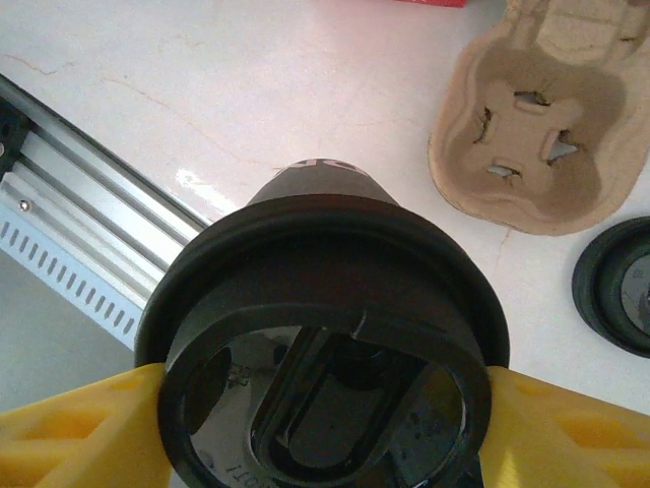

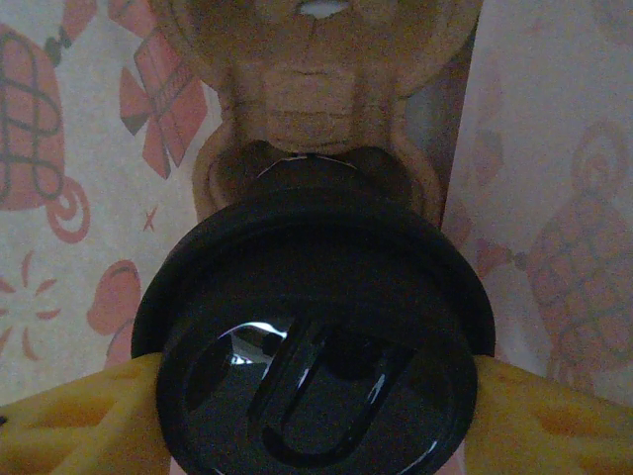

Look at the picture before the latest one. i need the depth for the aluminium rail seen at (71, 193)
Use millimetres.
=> roughly 335 mm
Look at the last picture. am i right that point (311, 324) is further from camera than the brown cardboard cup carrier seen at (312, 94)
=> nope
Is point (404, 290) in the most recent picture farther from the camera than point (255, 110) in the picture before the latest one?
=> nope
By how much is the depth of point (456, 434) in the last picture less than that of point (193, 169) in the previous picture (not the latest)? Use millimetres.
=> 229 mm
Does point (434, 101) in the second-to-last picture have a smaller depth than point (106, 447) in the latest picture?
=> nope
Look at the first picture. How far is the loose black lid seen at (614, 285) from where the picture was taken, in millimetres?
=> roughly 242 mm
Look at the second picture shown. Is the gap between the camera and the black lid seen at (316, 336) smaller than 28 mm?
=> nope
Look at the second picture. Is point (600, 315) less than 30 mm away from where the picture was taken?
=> nope
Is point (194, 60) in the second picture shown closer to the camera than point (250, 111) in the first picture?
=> yep
